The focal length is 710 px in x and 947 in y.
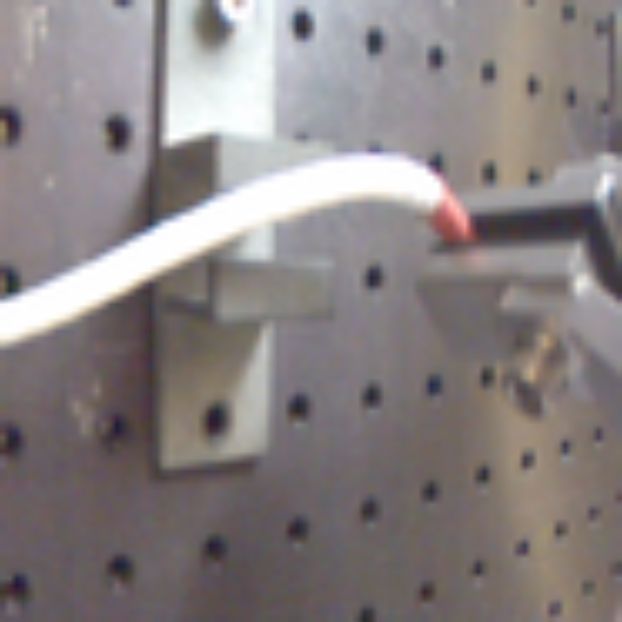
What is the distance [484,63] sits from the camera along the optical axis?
219 mm

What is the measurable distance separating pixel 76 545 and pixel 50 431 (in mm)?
20

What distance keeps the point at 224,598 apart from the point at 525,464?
12.6 cm

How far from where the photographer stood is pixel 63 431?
14.3cm

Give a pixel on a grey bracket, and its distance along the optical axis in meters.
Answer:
(257,163), 0.135 meters

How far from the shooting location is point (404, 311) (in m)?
0.200

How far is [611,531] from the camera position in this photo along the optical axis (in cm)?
28.3

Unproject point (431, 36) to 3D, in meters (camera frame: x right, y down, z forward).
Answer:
(0.036, -0.061, 0.200)

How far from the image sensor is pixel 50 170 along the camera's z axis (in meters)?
0.138

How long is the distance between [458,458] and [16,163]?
14.6 centimetres

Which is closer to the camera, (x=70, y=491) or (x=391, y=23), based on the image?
(x=70, y=491)

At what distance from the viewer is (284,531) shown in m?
0.179

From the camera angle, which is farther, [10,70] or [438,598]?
[438,598]

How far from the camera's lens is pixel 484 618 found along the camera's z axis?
0.760 ft

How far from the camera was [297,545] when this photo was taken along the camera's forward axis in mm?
182

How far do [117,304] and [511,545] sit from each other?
15.7cm

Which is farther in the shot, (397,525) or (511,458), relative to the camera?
(511,458)

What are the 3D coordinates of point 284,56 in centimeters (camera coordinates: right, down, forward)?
(-0.7, -4.7, 17.0)
